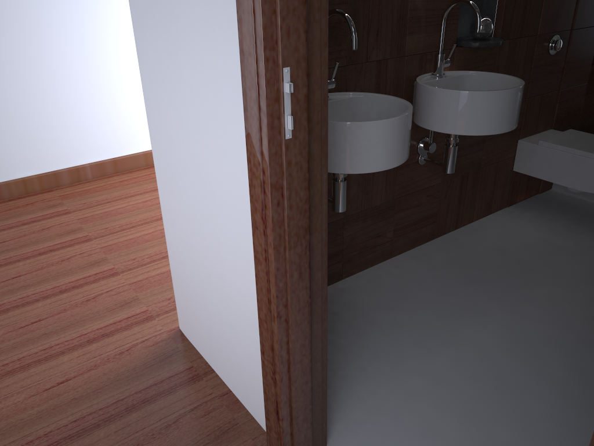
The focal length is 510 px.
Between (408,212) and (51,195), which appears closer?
(408,212)

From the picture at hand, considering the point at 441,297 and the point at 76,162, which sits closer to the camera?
the point at 441,297

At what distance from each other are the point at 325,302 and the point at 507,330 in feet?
3.44

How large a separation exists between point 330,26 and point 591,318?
153 cm

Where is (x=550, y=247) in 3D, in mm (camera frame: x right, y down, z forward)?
(1273, 121, 2586)

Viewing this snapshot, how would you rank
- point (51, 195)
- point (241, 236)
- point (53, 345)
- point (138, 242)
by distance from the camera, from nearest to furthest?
point (241, 236) → point (53, 345) → point (138, 242) → point (51, 195)

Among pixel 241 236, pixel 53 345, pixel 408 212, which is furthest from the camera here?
pixel 408 212

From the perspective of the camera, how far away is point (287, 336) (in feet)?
4.07

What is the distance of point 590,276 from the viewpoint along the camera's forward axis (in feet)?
7.67

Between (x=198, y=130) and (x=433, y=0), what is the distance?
1257 millimetres

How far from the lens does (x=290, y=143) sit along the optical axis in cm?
103

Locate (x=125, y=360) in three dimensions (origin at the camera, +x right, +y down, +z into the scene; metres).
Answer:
(-0.63, 0.51, 1.90)

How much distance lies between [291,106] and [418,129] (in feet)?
4.70

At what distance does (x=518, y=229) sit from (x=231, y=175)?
6.59ft

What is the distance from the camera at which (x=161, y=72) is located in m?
1.47

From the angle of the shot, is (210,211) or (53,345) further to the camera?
(53,345)

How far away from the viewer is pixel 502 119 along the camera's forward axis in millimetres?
1940

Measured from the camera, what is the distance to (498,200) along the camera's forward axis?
2.93 metres

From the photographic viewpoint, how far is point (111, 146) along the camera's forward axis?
359 centimetres

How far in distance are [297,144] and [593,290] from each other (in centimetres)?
182

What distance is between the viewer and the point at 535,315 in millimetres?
2095

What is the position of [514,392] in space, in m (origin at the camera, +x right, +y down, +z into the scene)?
(0.73, 0.57, 1.72)

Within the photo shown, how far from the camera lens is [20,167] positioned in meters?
3.29
